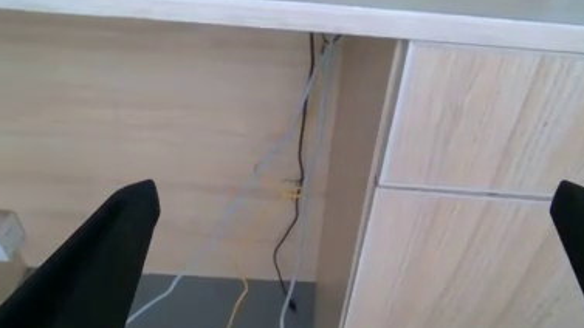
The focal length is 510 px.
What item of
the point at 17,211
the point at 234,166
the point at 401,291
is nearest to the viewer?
the point at 401,291

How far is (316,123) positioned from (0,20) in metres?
0.57

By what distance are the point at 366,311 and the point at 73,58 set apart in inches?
28.09

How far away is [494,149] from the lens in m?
0.42

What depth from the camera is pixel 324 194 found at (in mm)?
1135

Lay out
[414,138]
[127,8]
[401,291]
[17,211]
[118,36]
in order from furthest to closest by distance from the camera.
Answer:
[17,211] → [118,36] → [401,291] → [414,138] → [127,8]

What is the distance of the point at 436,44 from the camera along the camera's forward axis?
0.36 metres

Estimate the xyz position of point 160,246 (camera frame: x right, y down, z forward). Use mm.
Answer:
(-320, 208, 1290)

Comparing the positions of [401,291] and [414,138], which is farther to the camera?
[401,291]

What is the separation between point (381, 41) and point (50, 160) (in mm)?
914

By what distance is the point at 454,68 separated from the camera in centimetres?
37.7

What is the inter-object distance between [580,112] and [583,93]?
17 millimetres

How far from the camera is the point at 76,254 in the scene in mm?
101

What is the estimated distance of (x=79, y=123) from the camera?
107.2 centimetres

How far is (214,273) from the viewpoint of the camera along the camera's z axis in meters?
1.34

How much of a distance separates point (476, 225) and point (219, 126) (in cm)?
66.2

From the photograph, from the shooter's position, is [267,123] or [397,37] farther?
[267,123]

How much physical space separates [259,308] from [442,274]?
0.83 m

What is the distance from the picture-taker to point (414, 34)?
359 mm

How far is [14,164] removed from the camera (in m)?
1.15

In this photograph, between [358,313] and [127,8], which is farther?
[358,313]

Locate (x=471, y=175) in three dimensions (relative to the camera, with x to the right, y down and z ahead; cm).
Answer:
(15.4, 1.1, 44.0)

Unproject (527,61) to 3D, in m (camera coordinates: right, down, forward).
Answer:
(0.166, -0.072, 0.369)
